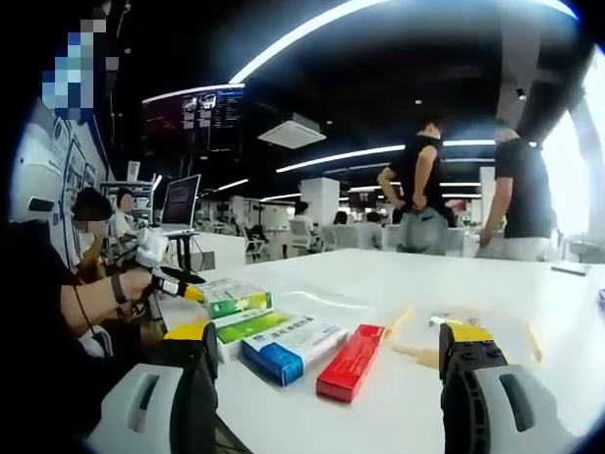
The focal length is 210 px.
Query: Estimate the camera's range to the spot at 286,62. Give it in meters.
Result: approx. 2.025m
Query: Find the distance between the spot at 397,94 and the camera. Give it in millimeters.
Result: approx. 2385mm
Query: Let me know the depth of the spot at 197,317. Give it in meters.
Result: approx. 0.332m
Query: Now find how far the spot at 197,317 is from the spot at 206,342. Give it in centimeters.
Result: approx. 31.3cm
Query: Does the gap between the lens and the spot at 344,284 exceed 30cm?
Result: yes
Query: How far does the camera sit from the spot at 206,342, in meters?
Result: approx. 0.084m
